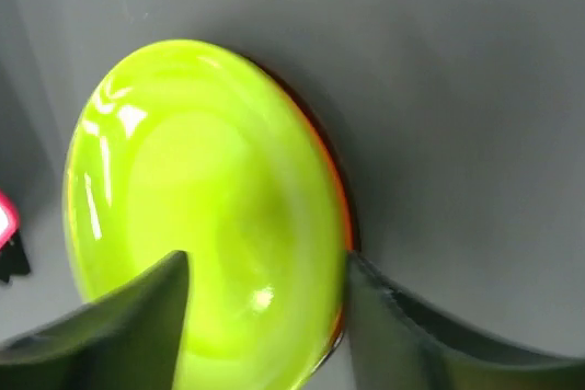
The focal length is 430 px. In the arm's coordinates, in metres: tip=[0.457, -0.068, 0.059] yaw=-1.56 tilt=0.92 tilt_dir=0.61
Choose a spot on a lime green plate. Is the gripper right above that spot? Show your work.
Lime green plate: at (195, 158)
Where the gripper would land: (279, 253)
Gap right in the image ≈ -0.043 m
Gap up in the image ≈ 0.033 m
Image right, in the arm's axes = (cos(yaw), sin(yaw)) = (cos(-1.56), sin(-1.56)) = (0.011, -1.000)
Image up, in the arm's axes = (-sin(yaw), cos(yaw)) = (1.000, 0.011)
Move = gap right * image right + gap up * image up = -0.043 * (0.011, -1.000) + 0.033 * (1.000, 0.011) = (0.033, 0.043) m
Target = tip + move = (0.457, -0.068) + (0.033, 0.043) = (0.490, -0.025) m
Length of the move = sqrt(0.033^2 + 0.043^2) = 0.054 m
Lined up (within 0.02 m)? 0.054 >= 0.02, so no
